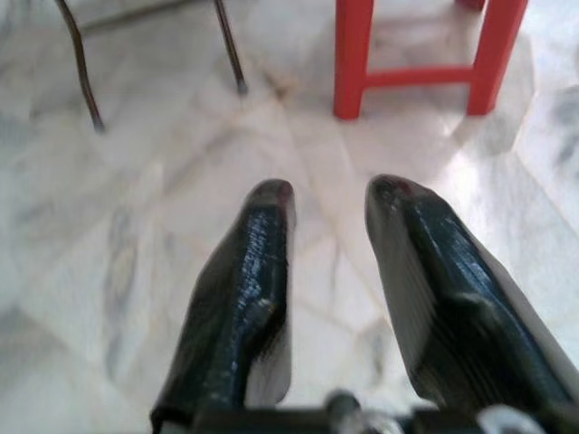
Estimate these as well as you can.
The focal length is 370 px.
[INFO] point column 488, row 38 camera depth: 698 mm
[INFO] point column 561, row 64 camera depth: 863 mm
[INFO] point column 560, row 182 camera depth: 755 mm
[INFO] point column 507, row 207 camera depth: 749 mm
